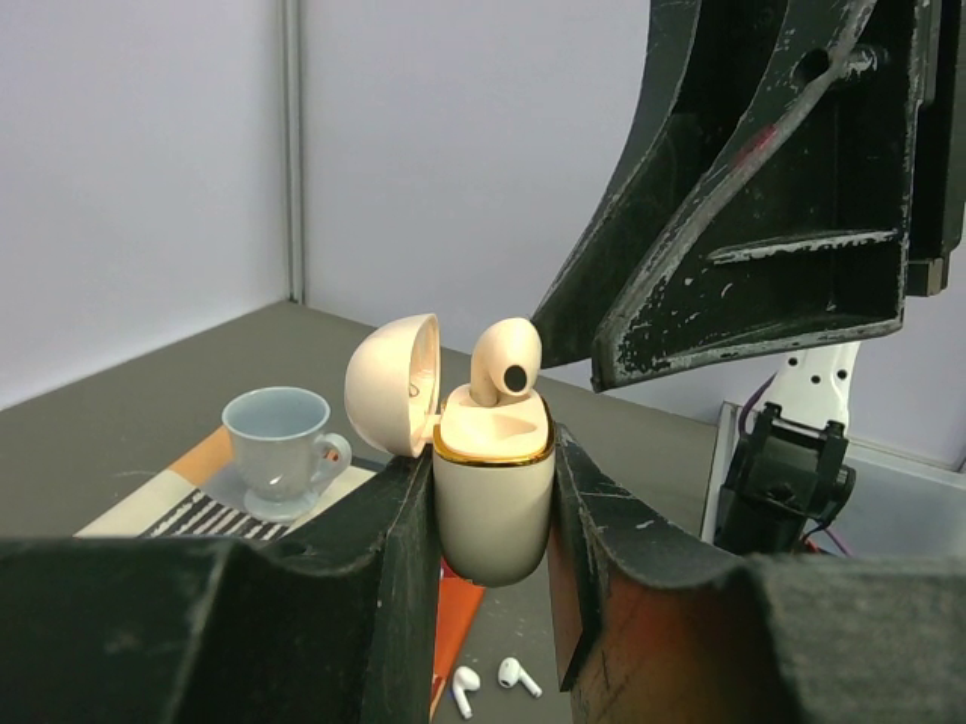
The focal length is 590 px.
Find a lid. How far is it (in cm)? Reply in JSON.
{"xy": [394, 368], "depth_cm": 10.3}
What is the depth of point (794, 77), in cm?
12.7
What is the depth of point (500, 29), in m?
0.758
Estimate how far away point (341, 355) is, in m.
0.829
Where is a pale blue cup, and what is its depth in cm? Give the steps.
Location: (287, 460)
Edges: (236, 465), (342, 437)
Apparent size = √((342 - 236)² + (465 - 437)²) = 110 px
Real size ≈ 9.0 cm
Depth = focal length · real size / apparent size = 590 · 9.0 / 110 = 48.3 cm
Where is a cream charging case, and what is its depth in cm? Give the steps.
Location: (491, 451)
Edges: (386, 325), (543, 550)
Apparent size = √((543 - 386)² + (550 - 325)²) = 274 px
Real size ≈ 5.2 cm
Depth = focal length · real size / apparent size = 590 · 5.2 / 274 = 11.2 cm
